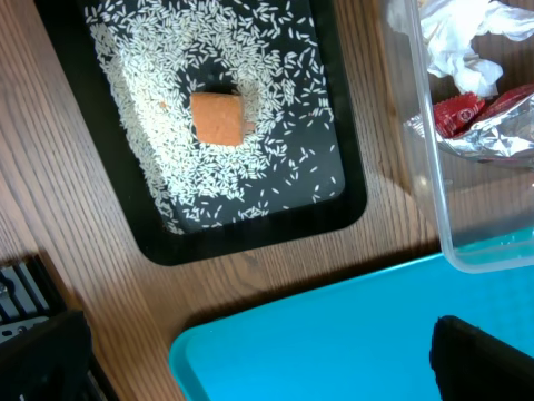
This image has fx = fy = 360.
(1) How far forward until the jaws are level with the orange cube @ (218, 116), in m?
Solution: 0.197 meters.
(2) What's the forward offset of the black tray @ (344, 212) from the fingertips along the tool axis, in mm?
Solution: 192 millimeters.
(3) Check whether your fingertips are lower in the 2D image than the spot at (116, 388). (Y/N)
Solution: N.
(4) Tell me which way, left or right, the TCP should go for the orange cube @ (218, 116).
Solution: Left.
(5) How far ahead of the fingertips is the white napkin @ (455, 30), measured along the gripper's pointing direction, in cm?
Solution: 17.7 centimeters.
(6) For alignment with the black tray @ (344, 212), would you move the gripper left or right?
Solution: Right.
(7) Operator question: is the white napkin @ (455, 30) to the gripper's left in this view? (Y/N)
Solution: N.
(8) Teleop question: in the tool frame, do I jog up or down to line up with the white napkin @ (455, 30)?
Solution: Up.
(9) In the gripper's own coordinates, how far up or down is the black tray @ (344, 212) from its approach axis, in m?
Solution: Down 0.066 meters.
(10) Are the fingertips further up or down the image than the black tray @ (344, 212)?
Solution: Down.
